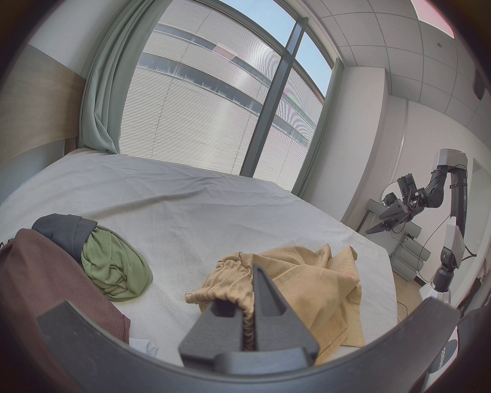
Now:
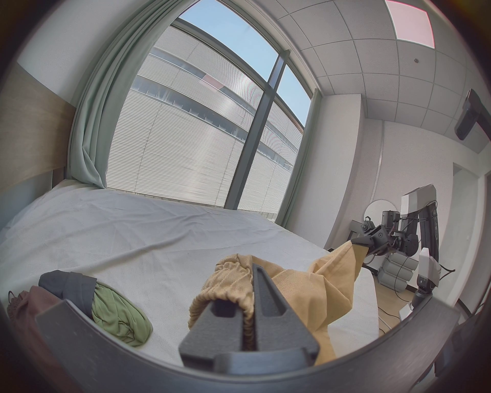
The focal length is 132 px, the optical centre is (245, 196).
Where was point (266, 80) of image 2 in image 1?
[284, 46]
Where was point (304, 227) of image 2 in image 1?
[321, 201]
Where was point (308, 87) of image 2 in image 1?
[328, 56]
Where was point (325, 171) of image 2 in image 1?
[345, 144]
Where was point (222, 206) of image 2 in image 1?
[237, 175]
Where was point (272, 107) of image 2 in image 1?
[291, 76]
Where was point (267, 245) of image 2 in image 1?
[284, 209]
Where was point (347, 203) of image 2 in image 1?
[366, 180]
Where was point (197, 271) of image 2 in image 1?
[211, 222]
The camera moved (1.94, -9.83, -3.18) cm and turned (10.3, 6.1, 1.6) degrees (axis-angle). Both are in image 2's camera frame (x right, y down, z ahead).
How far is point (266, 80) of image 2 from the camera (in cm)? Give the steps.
In image 1: (284, 46)
Lens distortion: too large to triangulate
Depth: about 145.8 cm
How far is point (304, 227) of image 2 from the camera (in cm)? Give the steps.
In image 1: (321, 201)
Lens distortion: too large to triangulate
Depth: about 197.7 cm
